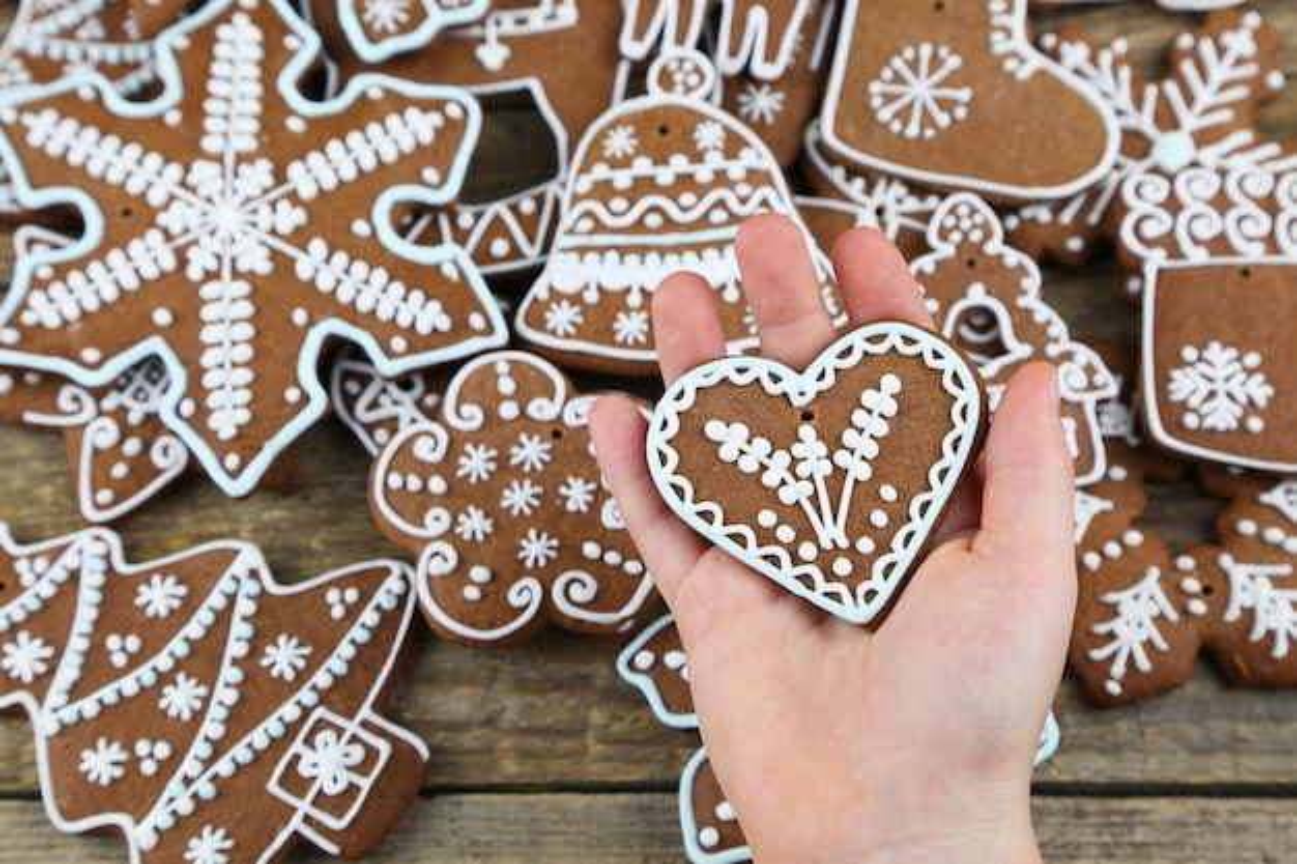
From where this photo was taken, how far away is the gingerbread heart in hand? Round it.
Answer: Depth: 37 cm.
Tell me how far into the scene the spot at pixel 697,19 sits, measured from the camera. Round it.
Answer: It's 46 cm away.
At what distance from the camera does the spot at pixel 388,216 appear? Round it.
Answer: The spot at pixel 388,216 sits about 45 cm away.
What's the length of the vector from the gingerbread heart in hand at 823,458 to the spot at pixel 1078,96? Round it.
Answer: Straight line: 16 cm.
Compute the depth of the spot at pixel 574,253 in camera coordinates. Round it.
Answer: The camera is 44 cm from the spot at pixel 574,253.
I'd like the distance from the camera to the spot at pixel 1078,96. Round it.
Answer: 46 cm from the camera.
